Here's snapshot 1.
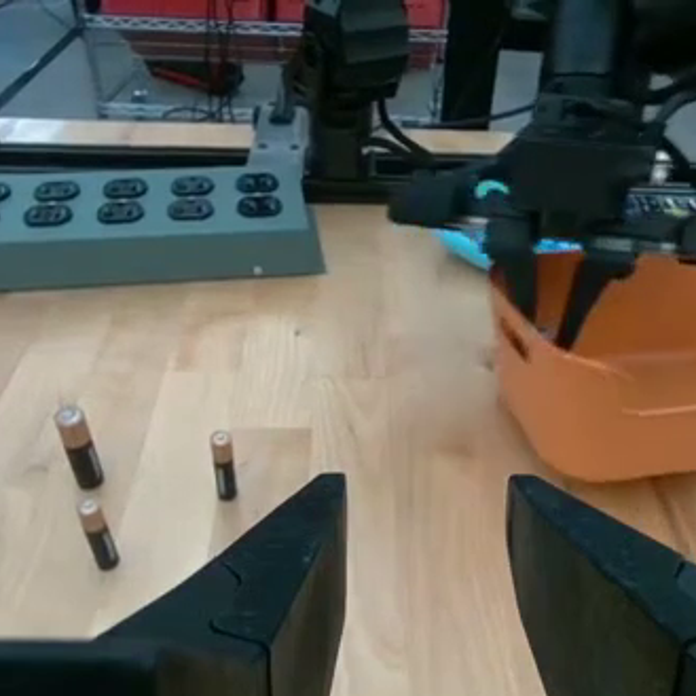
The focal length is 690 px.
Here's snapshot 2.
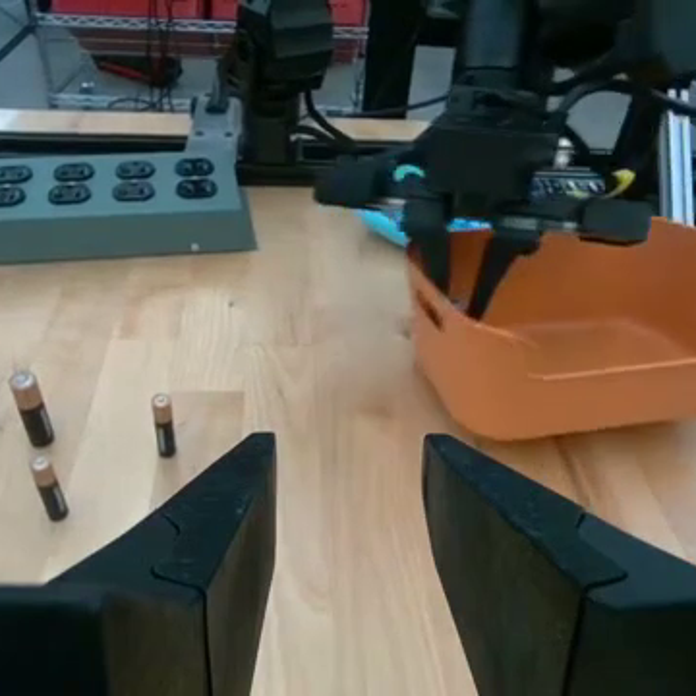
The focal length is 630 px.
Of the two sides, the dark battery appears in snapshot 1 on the left.
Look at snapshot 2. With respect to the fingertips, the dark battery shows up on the left side of the frame.
